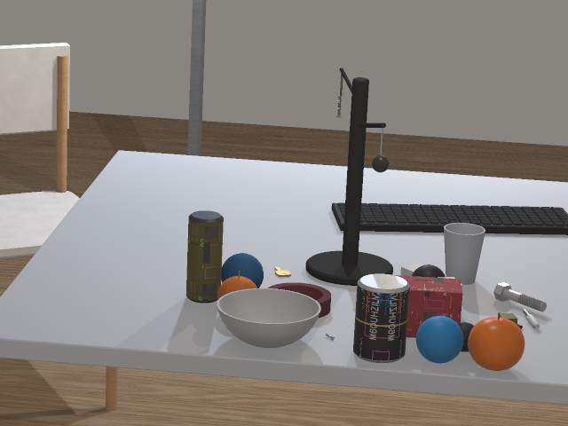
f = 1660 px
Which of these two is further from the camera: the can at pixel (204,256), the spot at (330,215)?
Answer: the spot at (330,215)
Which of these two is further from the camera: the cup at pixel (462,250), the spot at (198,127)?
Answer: the spot at (198,127)
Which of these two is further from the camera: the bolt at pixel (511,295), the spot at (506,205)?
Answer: the spot at (506,205)
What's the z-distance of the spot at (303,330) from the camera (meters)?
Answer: 2.34 m
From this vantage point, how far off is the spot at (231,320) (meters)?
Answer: 2.33 m
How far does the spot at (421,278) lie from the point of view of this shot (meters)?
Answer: 2.46 m
